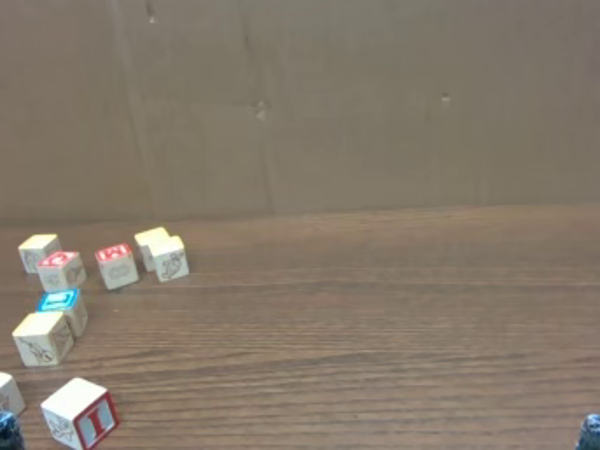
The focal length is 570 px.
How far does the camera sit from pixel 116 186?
684 millimetres

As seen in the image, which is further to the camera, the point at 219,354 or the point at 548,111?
the point at 548,111

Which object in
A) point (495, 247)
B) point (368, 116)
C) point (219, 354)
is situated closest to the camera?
point (219, 354)

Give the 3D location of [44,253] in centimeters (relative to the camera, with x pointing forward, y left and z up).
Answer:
(57.4, 26.0, -2.9)

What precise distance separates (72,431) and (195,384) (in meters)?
0.087

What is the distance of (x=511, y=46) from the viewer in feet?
1.761

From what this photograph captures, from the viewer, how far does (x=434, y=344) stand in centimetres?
40.7

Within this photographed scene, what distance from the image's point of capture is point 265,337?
1.448ft

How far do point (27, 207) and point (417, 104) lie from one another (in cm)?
50.2

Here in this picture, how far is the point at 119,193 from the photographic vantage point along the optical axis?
688 mm

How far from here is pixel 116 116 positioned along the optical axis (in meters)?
0.644

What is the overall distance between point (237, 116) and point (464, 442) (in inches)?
16.30

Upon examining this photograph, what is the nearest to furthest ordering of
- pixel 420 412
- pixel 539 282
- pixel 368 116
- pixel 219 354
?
pixel 420 412 < pixel 219 354 < pixel 539 282 < pixel 368 116

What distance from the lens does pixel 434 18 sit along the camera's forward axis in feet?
1.766

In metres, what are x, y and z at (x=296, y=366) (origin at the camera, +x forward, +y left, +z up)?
(0.403, 0.002, -0.101)

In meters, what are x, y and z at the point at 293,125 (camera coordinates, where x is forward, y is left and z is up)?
(0.609, 0.007, 0.106)

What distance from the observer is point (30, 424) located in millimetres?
379

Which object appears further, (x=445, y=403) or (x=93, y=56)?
(x=93, y=56)

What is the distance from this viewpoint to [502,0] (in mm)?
521

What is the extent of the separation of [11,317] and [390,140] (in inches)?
16.05

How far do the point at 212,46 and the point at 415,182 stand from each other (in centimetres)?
25.7

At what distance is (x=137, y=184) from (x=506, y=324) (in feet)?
1.479
